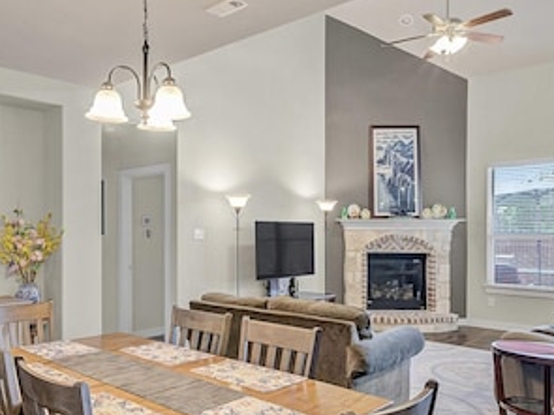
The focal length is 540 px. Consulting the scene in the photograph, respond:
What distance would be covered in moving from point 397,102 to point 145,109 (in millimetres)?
6173

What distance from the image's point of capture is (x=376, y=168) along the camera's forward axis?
8.05 metres

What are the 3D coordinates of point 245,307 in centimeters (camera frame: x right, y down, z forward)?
(-25, 71, 381)

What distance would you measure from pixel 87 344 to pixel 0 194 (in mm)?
2310

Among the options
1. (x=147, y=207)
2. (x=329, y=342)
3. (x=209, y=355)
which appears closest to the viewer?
(x=209, y=355)

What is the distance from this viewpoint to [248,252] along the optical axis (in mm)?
6372

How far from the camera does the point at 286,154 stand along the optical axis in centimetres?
712

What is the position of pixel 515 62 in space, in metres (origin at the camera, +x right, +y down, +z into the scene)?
(3.00, -1.85, 7.58)

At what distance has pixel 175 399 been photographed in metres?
1.96

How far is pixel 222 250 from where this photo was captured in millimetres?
6030

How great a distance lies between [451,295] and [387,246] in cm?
118

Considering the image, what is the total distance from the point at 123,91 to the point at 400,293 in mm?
4773

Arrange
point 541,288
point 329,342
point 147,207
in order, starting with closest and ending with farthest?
point 329,342 → point 147,207 → point 541,288

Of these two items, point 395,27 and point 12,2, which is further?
point 395,27

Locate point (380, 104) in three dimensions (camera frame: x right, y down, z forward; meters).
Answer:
(1.42, -1.47, 8.13)

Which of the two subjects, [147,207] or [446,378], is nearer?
[446,378]

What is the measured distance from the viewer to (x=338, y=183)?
7.92m

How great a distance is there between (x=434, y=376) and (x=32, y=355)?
3864 millimetres

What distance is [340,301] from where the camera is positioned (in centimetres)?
772

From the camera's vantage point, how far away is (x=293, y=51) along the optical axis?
7.35 metres

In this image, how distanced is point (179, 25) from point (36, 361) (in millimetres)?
2253

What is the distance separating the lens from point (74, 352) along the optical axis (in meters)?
2.60

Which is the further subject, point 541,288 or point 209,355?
point 541,288
